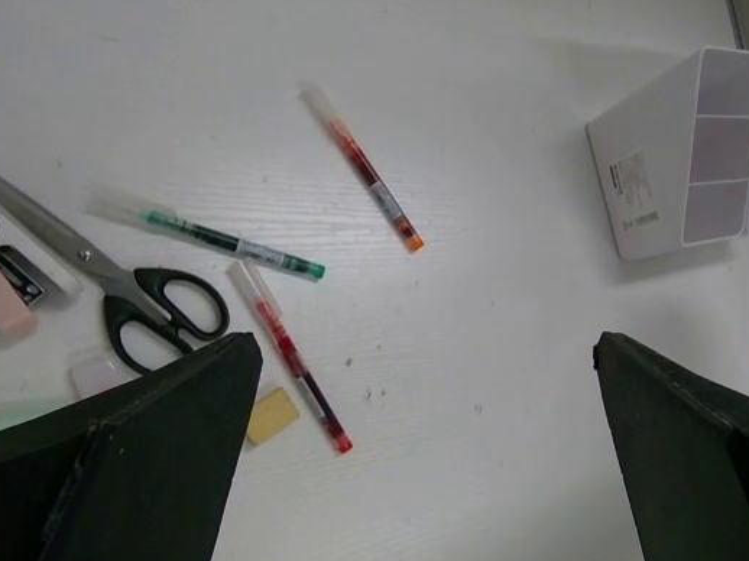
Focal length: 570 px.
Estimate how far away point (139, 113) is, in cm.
34.8
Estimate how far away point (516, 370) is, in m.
0.453
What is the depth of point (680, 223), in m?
0.475
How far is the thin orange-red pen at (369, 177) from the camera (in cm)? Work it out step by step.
Real size ~ 14.3 cm
Opposite edges: (305, 86), (420, 248)
Size in the image = sqrt((420 - 305)**2 + (248 - 86)**2) = 199 px
Distance = focal length * real size / size in the image = 570 * 14.3 / 199 = 41.0 cm
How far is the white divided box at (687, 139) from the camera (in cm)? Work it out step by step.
Real size ~ 15.6 cm
Opposite edges: (671, 68), (711, 240)
Size in the image = sqrt((711 - 671)**2 + (240 - 68)**2) = 177 px
Distance = focal length * real size / size in the image = 570 * 15.6 / 177 = 50.2 cm
